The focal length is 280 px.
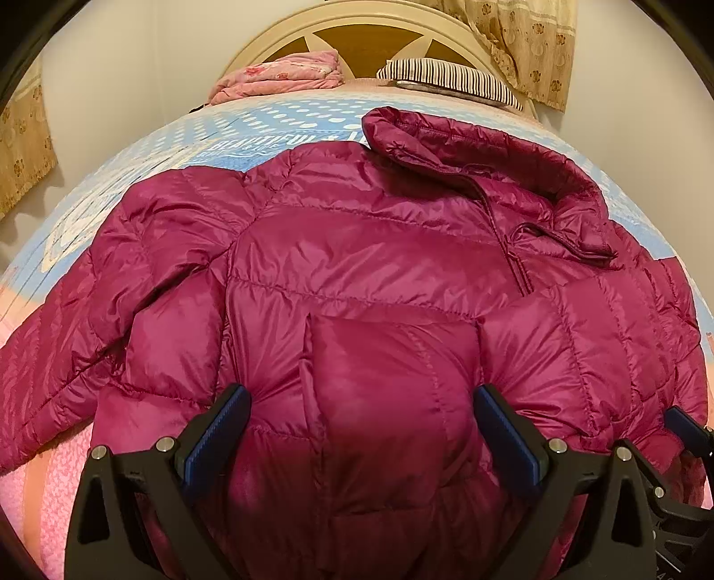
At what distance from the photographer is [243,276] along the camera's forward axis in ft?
0.36

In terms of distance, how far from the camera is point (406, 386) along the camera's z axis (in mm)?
85

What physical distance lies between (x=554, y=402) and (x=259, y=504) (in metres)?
0.11

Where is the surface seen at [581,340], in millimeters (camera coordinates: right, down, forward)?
(100, 15, 92)

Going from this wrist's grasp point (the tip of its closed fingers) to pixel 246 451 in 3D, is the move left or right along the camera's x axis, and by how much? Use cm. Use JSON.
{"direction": "left", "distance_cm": 3.7}

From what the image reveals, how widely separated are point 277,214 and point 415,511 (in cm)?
14.6

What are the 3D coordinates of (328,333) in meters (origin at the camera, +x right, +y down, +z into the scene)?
(-0.010, 0.009, 0.093)

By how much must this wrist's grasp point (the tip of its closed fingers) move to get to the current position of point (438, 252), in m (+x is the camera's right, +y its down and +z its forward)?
(0.040, -0.062, 0.002)

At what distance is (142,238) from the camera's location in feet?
0.41

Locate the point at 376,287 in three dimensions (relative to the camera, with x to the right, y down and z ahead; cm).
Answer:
(0.7, -0.8, 11.6)

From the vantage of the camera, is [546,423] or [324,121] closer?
[546,423]

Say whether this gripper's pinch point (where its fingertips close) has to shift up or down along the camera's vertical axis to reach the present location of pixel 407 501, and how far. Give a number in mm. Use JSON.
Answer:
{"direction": "down", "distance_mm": 25}

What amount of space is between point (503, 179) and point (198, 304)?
26.6 centimetres

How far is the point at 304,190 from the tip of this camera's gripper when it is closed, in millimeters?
118

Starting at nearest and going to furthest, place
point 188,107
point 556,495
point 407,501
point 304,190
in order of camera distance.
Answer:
1. point 556,495
2. point 407,501
3. point 304,190
4. point 188,107

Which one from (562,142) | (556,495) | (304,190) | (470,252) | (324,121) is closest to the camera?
(556,495)

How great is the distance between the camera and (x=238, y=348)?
9.7cm

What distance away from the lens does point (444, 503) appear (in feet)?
0.23

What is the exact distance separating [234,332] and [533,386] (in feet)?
0.39

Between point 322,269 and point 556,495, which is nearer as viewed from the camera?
point 556,495

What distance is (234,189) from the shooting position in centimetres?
15.1

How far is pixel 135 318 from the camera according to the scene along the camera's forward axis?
0.09 metres

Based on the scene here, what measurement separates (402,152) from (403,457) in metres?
0.15

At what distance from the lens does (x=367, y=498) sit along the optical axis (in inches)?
2.67

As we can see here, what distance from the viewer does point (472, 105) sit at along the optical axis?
0.73 metres

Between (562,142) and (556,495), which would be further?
(562,142)

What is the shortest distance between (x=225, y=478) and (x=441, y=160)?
271mm
